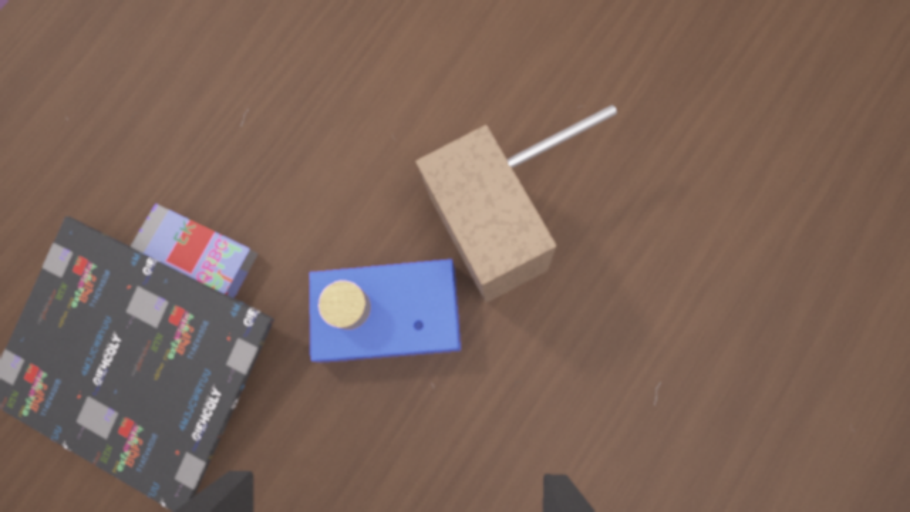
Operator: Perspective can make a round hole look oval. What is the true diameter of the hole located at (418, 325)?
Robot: 5 millimeters.
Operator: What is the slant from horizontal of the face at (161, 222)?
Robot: 0 deg.
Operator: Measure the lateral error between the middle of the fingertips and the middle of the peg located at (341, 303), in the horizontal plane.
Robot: 88 millimeters.
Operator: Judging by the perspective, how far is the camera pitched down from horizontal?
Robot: 76 deg.
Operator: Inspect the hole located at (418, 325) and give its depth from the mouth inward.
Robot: 6 millimeters.
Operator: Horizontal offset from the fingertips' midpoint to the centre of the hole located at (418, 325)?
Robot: 62 millimeters.
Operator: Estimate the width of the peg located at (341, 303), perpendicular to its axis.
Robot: 23 millimeters.
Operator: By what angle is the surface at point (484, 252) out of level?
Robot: 0 deg.
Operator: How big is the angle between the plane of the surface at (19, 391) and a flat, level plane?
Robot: 10 deg.
